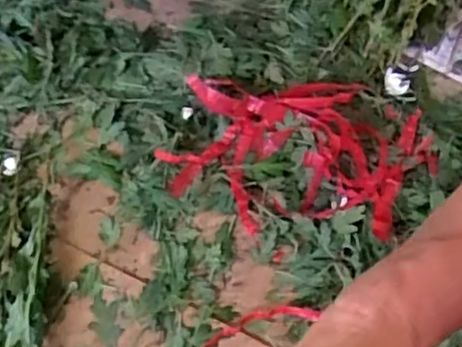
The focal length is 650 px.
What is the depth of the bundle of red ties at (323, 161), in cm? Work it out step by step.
Endpoints: (154, 150), (437, 168)
Physical size ≈ 33.6 cm
Size in pixels = √((437 − 154)² + (168 − 150)²) = 284 px
Distance = focal length × physical size / size in pixels = 650 × 33.6 / 284 = 76.9 cm
